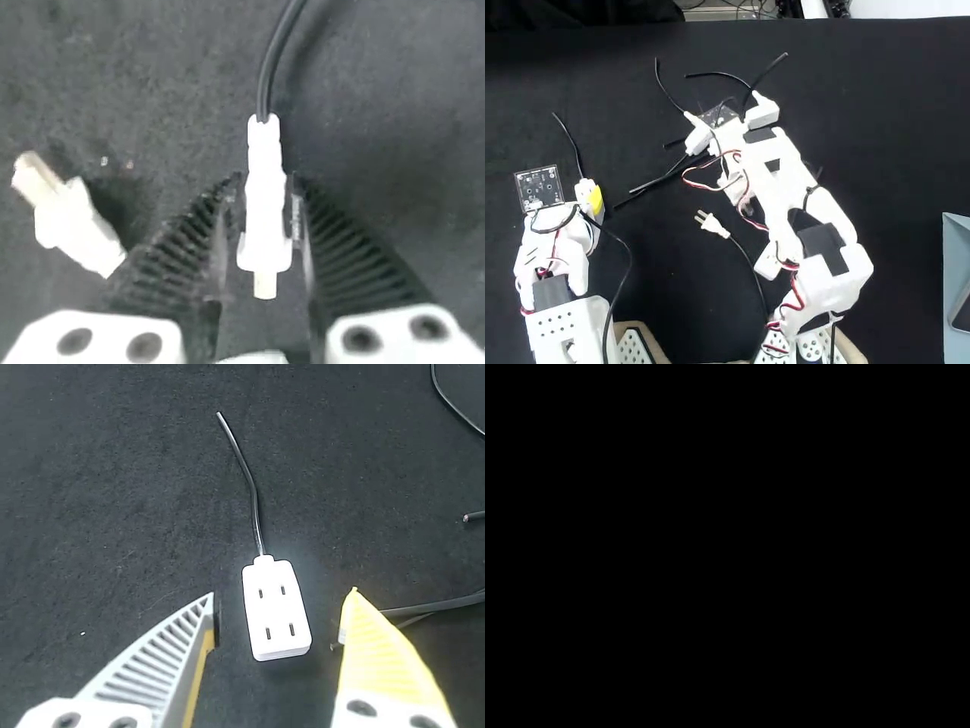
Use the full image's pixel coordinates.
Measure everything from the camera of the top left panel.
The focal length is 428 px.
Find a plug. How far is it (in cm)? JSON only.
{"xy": [265, 152], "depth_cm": 11.2}
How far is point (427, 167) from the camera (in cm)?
12.3
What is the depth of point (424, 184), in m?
0.126
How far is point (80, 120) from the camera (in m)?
0.120
